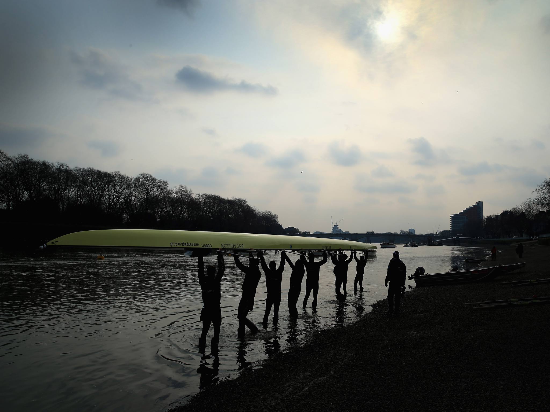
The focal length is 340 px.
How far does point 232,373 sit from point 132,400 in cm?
196

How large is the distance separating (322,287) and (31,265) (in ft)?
81.5

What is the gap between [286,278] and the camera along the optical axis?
1131 inches

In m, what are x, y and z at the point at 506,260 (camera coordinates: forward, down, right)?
(39.56, 6.40, 27.24)

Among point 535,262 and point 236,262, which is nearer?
point 236,262

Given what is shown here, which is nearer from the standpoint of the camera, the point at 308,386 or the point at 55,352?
the point at 308,386

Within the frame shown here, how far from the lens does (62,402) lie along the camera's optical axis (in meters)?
6.17

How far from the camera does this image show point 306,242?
11930 mm

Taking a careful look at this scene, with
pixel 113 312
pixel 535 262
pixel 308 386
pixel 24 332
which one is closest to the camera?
pixel 308 386

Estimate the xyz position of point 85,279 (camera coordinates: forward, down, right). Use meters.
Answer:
(22.80, 4.98, -12.86)

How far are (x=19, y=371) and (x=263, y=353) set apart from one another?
18.2ft

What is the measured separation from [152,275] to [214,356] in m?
19.9

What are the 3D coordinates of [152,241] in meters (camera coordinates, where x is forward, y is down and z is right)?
(7.21, 0.77, -2.63)

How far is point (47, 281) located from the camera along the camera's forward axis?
68.9 feet

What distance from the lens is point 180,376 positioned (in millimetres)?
7148

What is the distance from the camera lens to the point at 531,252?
45188 mm

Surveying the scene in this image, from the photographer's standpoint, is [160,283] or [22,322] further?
[160,283]

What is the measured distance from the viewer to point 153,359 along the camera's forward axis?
328 inches

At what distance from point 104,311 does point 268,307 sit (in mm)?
7300

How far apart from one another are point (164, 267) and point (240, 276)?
980 centimetres

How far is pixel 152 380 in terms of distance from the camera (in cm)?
708

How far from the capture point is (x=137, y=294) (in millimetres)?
17625

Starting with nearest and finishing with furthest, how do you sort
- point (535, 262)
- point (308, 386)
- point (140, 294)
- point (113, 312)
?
point (308, 386)
point (113, 312)
point (140, 294)
point (535, 262)
